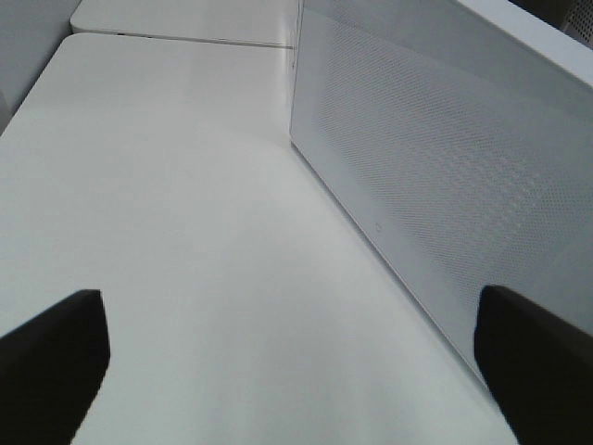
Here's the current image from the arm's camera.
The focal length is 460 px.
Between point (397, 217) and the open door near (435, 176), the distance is 2.7 inches.
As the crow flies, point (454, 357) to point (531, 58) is 9.7 inches.
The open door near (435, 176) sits 13.5 inches from the camera.
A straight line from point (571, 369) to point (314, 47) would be 15.5 inches long.
